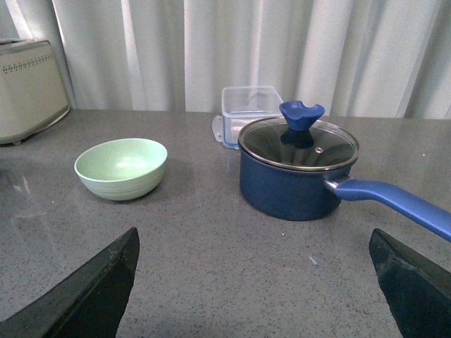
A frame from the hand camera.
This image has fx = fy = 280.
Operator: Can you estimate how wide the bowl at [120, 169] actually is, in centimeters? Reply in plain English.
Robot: The bowl at [120, 169] is roughly 12.2 centimeters across.
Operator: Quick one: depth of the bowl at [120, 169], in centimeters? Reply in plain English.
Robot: The bowl at [120, 169] appears at a camera distance of 48.2 centimeters.
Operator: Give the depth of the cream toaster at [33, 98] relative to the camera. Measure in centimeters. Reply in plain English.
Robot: The cream toaster at [33, 98] is at a depth of 61.9 centimeters.
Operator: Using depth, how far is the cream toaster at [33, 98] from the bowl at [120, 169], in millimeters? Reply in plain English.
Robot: The vector from the cream toaster at [33, 98] to the bowl at [120, 169] has a length of 324 millimeters.
